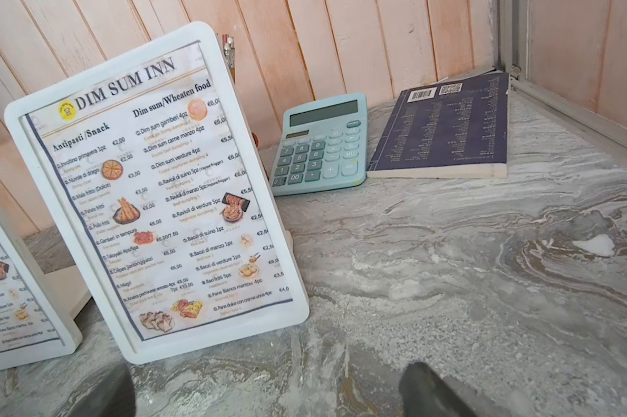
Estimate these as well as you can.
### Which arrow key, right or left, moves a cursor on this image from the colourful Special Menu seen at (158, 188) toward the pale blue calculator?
right

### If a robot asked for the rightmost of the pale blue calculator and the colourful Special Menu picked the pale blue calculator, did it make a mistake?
no

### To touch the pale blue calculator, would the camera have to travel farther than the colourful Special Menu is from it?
yes

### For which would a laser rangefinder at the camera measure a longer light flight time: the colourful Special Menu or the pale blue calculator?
the pale blue calculator

